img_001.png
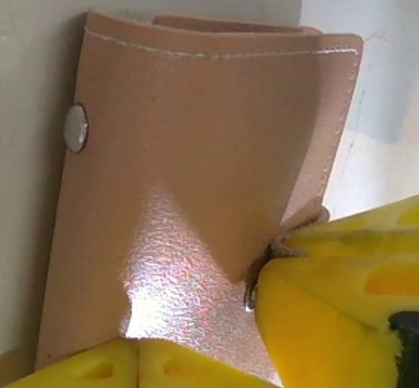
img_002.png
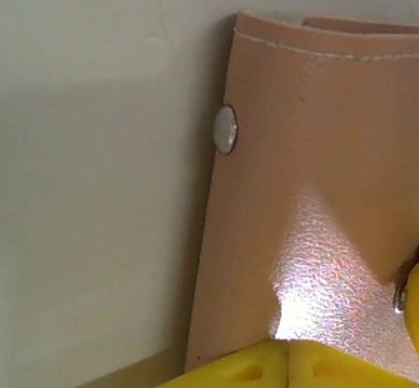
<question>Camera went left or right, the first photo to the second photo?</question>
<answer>left</answer>
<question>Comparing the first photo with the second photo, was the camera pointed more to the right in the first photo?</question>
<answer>yes</answer>
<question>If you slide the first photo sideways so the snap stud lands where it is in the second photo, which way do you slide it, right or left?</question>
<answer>right</answer>
